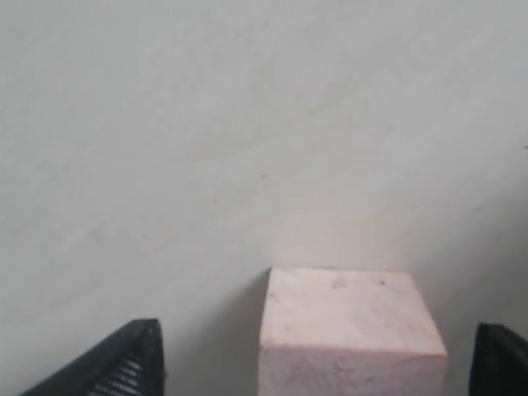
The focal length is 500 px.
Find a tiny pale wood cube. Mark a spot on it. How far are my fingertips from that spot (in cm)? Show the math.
Where the fingertips would meet: at (325, 359), depth: about 12.0 cm
Tiny pale wood cube: at (346, 371), depth: about 9.9 cm
Ahead = object depth - fingertip depth = 9.9 - 12.0 = -2.1 cm
Right of the fingertips: about 0.4 cm
Down from the fingertips: about -0.3 cm
Straight-line distance = sqrt(ahead^2 + right^2 + down^2) = sqrt((-2.1)^2 + 0.4^2 + (-0.3)^2) = 2.2 cm
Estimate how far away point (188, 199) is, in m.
0.129
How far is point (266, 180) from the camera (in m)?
0.127
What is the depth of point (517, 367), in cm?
9.7
